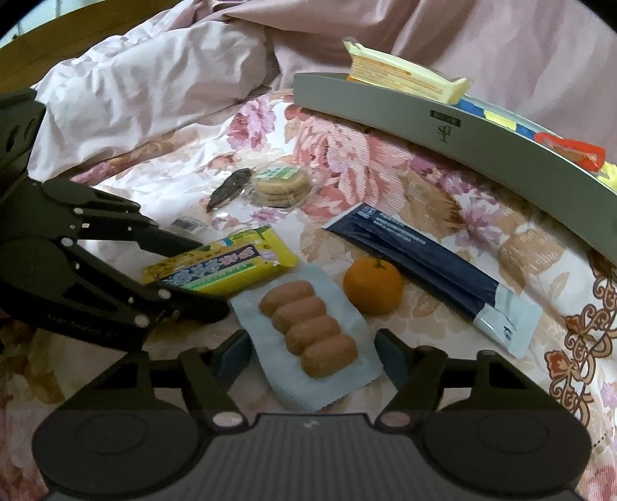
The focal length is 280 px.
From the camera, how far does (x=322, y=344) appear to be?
141 mm

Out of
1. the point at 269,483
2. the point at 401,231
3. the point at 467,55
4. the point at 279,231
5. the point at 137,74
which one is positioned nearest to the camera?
the point at 269,483

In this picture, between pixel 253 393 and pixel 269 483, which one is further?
pixel 253 393

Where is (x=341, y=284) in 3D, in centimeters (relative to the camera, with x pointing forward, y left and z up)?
(18.8, -1.9, -1.1)

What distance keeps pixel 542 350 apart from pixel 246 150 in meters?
0.366

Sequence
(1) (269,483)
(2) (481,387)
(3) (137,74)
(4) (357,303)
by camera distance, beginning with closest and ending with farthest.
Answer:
(1) (269,483), (2) (481,387), (4) (357,303), (3) (137,74)

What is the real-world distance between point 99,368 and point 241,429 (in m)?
0.148

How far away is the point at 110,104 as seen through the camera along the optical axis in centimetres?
27.2

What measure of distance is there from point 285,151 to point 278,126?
4.0 cm

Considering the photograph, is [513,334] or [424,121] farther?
[424,121]

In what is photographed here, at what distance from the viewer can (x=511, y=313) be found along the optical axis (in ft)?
0.485

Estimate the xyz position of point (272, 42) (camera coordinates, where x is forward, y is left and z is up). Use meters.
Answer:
(0.376, 0.070, 0.388)

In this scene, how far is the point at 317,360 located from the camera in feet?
0.447

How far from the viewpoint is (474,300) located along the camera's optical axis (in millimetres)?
158

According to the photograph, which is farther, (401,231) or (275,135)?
(275,135)

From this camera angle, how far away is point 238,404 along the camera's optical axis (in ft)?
0.440

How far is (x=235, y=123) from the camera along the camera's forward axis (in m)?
0.343

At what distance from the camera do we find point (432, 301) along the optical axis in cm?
17.2

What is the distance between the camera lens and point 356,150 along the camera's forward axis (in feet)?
0.792

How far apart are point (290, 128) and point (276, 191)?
0.115m

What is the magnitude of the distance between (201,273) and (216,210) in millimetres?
91

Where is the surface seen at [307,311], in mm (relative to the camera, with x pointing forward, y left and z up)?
(148, 2, -23)

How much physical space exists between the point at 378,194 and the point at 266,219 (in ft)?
0.323
